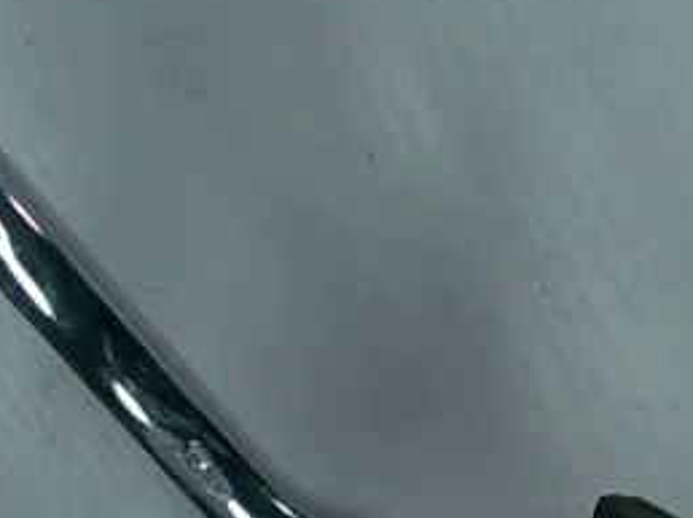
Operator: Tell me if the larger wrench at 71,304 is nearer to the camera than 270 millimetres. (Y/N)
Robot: Y
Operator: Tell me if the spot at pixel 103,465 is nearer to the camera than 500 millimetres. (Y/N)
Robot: Y
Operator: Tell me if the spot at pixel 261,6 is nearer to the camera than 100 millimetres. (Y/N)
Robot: N
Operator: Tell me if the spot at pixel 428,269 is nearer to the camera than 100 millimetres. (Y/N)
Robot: N
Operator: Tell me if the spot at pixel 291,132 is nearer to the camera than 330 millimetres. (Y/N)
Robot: Y
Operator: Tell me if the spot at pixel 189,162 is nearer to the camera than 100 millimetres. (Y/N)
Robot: N
